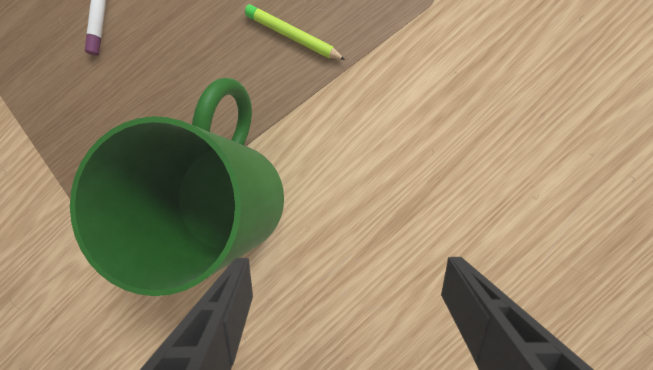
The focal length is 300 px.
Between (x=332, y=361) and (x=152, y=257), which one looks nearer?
(x=152, y=257)

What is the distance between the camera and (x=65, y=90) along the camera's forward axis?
26.3 centimetres

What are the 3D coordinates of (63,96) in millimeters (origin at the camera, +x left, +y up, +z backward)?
(229, 77, -263)

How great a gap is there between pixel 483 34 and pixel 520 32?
27 millimetres

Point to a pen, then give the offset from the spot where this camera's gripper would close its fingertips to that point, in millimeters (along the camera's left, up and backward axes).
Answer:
[292,32], offset (35, 155, -125)

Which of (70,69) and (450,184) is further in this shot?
(70,69)

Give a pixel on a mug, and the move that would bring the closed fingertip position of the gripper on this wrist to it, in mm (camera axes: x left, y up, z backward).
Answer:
[174,198], offset (131, 24, -130)

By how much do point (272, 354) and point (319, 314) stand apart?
52 millimetres

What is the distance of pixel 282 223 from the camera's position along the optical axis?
249 mm

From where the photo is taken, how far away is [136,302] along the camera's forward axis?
0.258 meters

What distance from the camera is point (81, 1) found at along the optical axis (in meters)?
0.262

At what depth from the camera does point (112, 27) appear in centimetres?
26.0

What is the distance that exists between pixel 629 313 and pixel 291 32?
0.337 m

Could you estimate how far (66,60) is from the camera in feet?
0.862

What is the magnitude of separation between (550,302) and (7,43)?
506 mm

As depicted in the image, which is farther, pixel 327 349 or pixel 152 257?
pixel 327 349

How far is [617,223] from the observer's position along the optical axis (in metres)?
0.229

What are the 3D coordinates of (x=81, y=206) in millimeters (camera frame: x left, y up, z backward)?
(129, -11, -159)

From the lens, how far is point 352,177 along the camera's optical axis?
0.802 feet
